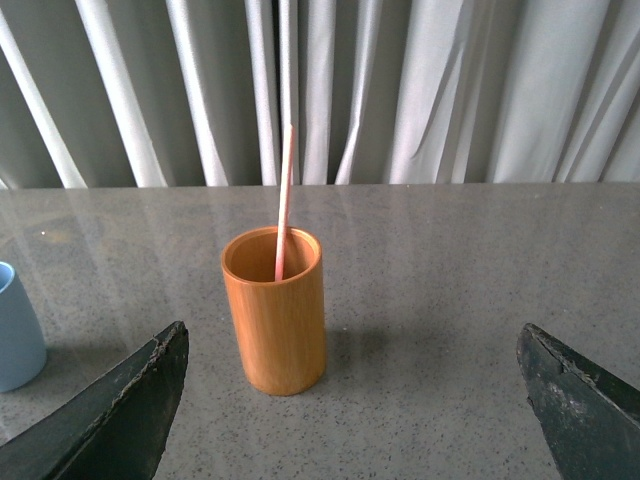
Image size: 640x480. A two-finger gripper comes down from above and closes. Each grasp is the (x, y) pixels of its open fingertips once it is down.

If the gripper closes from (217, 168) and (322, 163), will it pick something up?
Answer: No

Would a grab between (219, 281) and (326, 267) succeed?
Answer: Yes

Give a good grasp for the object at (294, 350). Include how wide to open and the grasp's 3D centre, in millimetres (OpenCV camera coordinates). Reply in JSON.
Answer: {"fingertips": [[219, 269], [325, 259]], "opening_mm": 90, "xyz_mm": [-40, 17, 339]}

